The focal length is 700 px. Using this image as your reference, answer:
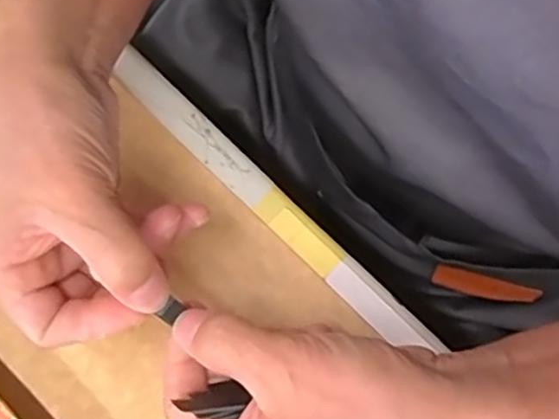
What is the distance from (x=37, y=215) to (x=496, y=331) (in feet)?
1.144

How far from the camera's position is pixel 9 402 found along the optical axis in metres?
0.286

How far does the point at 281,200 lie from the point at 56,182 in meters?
0.113

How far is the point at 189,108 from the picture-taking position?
33.7cm

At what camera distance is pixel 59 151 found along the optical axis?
247mm

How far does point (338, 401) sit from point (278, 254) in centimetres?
10.1

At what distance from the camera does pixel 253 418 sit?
0.798 feet

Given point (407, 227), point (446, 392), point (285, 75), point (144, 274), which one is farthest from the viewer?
point (285, 75)

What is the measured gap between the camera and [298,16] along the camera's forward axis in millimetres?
316

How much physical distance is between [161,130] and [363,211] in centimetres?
15.9

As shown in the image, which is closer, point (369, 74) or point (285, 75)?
point (369, 74)

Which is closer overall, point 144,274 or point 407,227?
point 144,274

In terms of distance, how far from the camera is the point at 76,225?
24.8 centimetres

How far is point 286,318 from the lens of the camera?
31.2 centimetres

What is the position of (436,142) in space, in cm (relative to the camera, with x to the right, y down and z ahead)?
(7.2, -3.0, 31.9)

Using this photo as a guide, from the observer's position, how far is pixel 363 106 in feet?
1.089

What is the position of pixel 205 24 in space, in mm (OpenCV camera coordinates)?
(-52, -130, 502)

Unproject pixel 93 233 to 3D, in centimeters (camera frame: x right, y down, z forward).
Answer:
(-6.6, 0.9, 24.8)

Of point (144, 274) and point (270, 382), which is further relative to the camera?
point (144, 274)

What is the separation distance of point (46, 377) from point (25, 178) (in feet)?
0.350

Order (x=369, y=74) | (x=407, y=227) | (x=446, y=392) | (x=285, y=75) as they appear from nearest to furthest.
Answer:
(x=446, y=392)
(x=369, y=74)
(x=407, y=227)
(x=285, y=75)

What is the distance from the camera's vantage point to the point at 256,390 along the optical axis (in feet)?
0.788

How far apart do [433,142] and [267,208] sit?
0.082 m
